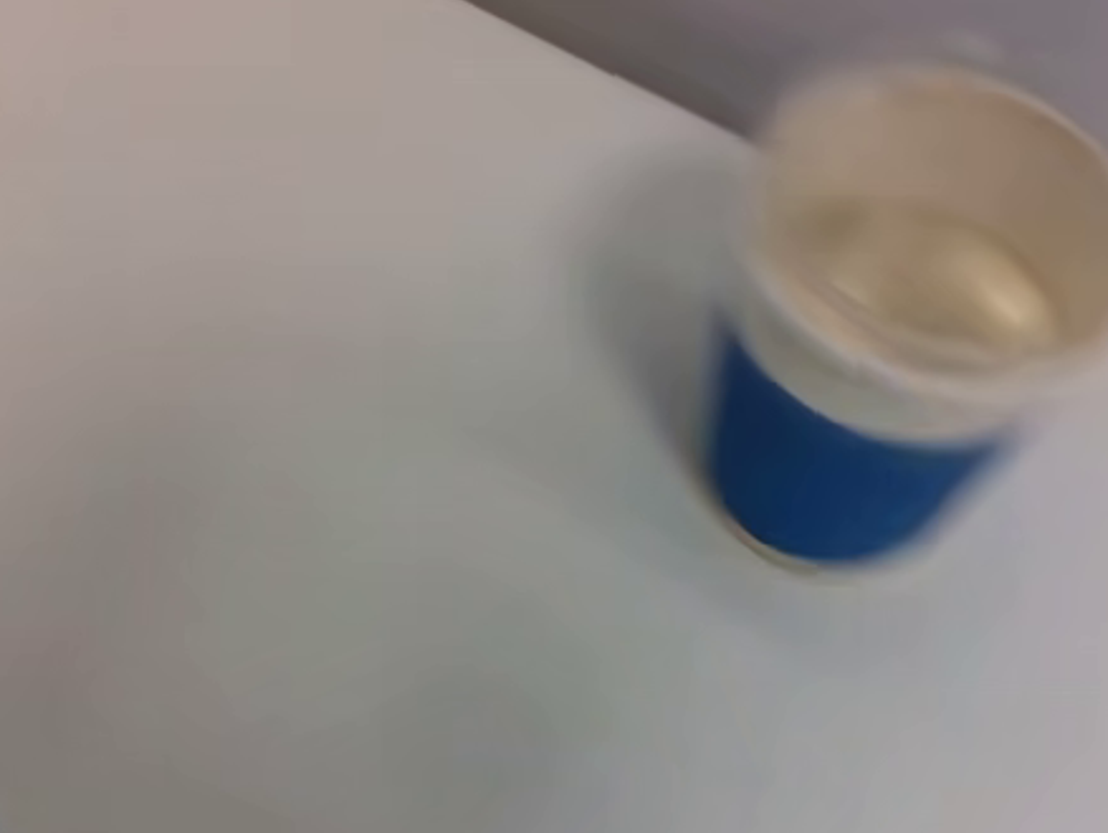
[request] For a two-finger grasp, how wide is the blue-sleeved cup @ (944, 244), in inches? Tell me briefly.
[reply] The span of the blue-sleeved cup @ (944, 244) from edge to edge is 2.3 inches.
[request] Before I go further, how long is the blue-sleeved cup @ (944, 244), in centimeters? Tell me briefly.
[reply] The object referred to as the blue-sleeved cup @ (944, 244) is roughly 9.2 centimeters long.
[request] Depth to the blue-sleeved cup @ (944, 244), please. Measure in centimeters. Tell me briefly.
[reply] From where the picture was taken, the blue-sleeved cup @ (944, 244) is about 28.5 centimeters away.
